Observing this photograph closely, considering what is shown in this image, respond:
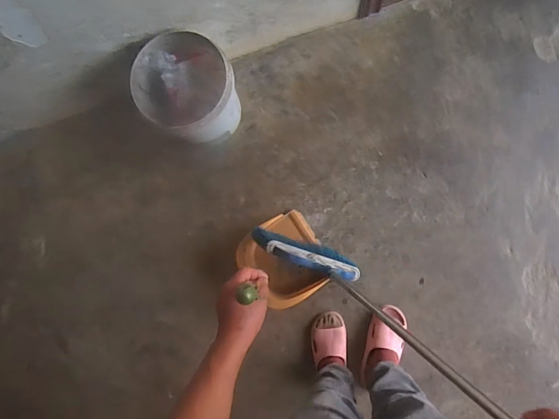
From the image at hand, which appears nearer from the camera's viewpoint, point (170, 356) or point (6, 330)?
point (170, 356)

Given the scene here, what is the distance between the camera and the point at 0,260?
4.177ft

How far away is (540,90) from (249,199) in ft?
3.15

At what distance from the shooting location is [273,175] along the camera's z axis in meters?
1.24

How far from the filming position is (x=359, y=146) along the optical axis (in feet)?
3.88

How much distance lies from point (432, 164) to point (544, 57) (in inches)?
18.19

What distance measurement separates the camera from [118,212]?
4.062ft

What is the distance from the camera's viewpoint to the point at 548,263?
111.6cm

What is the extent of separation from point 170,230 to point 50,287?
1.454 feet

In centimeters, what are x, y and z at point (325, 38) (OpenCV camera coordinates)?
(14.9, -56.0, 120.8)

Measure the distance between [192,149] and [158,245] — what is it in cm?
34.2

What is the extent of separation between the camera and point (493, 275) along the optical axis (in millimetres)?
1120

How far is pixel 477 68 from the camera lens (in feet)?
3.72

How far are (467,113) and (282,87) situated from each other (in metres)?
0.58

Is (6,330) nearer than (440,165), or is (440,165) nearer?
(440,165)

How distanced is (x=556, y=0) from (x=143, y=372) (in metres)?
1.75

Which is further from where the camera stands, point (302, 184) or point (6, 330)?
point (6, 330)

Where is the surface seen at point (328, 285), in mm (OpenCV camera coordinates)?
(152, 235, 1148)

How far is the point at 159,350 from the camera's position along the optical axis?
1196 mm

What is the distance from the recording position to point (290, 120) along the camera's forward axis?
120.1cm

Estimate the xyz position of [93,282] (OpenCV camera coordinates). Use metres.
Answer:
(-0.615, 0.243, 1.223)
